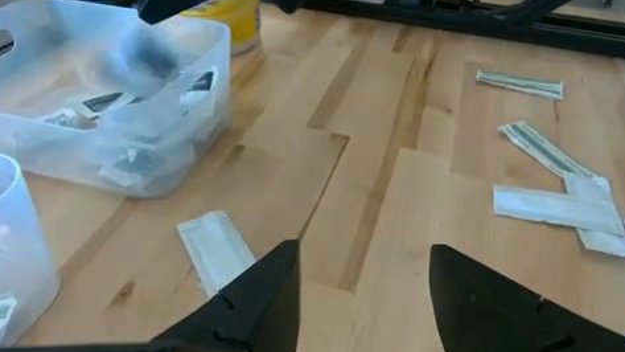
(1) Relative to the camera, is the spot at <426, 89> nearer than the long strip at <218, 246>? Return JSON.
Solution: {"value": false}
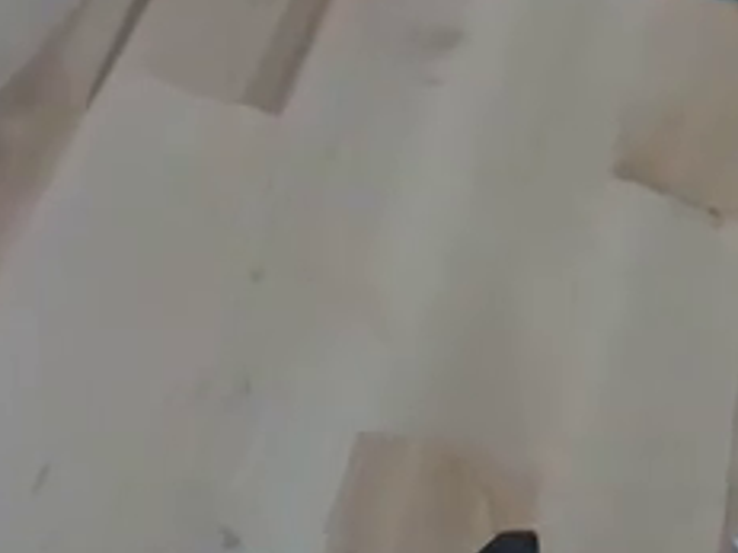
(2) Relative to the camera, is the spot at <199, 410> nearer than the spot at <484, 132>? Return JSON.
Solution: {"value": true}
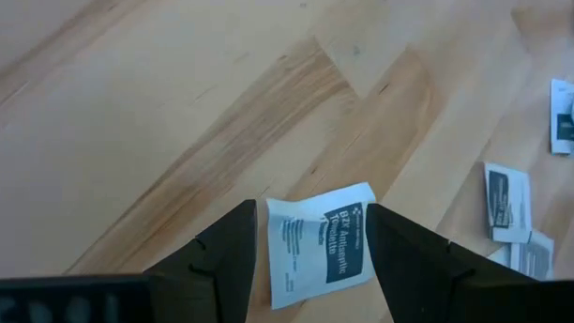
(3) Relative to the camera, is the square white packet at <320, 243> nearer than the spot at <419, 181>? Return JSON.
Solution: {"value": true}
